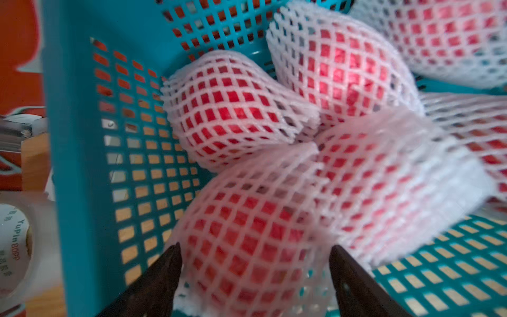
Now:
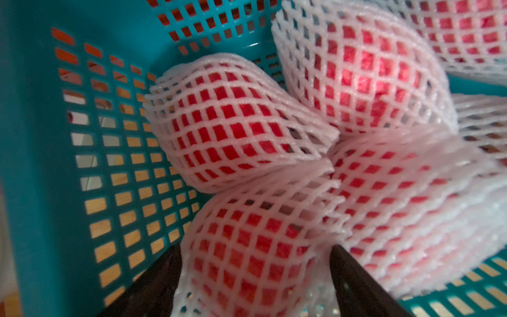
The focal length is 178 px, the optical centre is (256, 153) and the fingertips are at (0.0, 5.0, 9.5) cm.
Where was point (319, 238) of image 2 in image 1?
[312, 225]
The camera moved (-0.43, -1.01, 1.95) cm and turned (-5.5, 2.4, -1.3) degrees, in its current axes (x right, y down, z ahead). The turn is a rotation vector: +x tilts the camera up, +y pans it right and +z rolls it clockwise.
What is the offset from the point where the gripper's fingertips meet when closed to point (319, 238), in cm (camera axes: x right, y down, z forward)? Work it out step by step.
Match in image 1: (312, 225)
Lens distortion: small
Without the rotation = (312, 225) rotated by (5.5, -2.4, 1.3) degrees = (301, 206)
Shift in y = 206 − 238 = -32 px
Pixels from centre = 206 − 153 = 53 px
Depth = (focal length × move down − pixels from centre × move ahead) ÷ shift = (178 × (-1.01) − 53 × 1.95) ÷ (-32) = (-179.78 − 103.35) ÷ (-32) = -283.13 ÷ (-32) = 8.8 cm
Right of the camera ≈ 3.2 cm
Down from the camera ≈ 4.0 cm
Offset = (right, down, depth) − fingertips = (3.2, 4.0, 8.8) − (0.0, 5.0, 9.5) = (3.2, -1.0, -0.7) cm
If I closed now, would that point be between the fingertips? maybe
